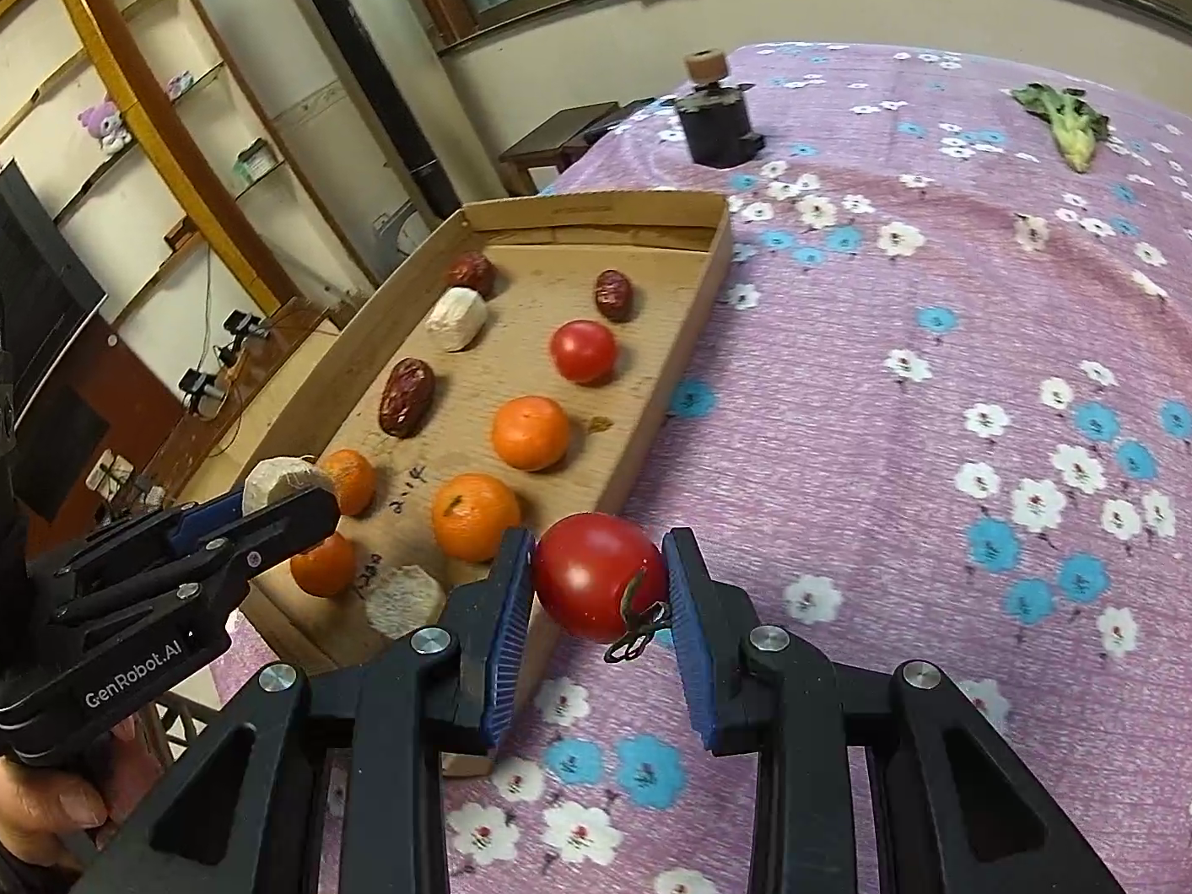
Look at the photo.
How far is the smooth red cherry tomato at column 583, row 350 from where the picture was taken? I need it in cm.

23.8 centimeters

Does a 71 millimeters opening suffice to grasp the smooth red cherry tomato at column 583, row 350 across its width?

yes

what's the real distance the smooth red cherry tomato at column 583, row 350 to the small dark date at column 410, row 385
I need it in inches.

3.8 inches

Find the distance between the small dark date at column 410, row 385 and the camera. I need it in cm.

26.1 centimeters

